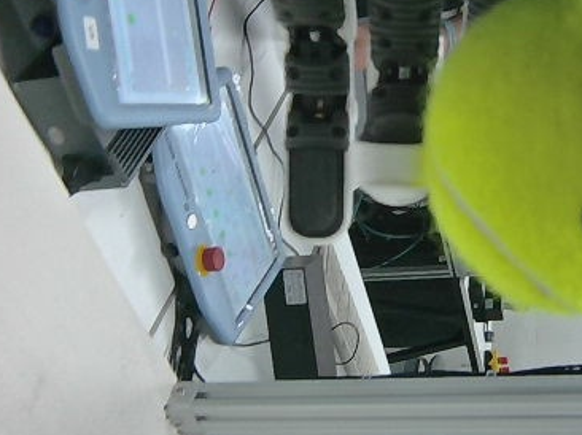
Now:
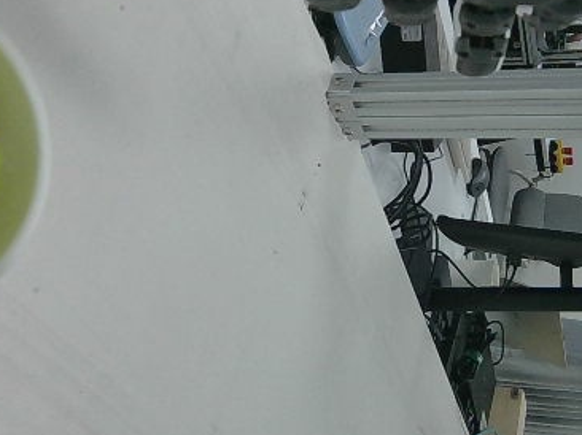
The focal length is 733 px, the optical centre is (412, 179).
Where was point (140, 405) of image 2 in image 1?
out of view
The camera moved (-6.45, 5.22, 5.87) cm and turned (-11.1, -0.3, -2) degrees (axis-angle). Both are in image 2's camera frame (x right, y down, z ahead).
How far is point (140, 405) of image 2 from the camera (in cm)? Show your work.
In image 1: out of view, so can't triangulate
Depth ~ 46.0 cm
